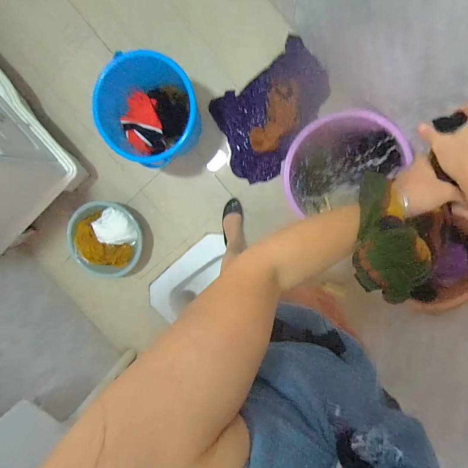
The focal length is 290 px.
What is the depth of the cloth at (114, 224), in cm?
117.7
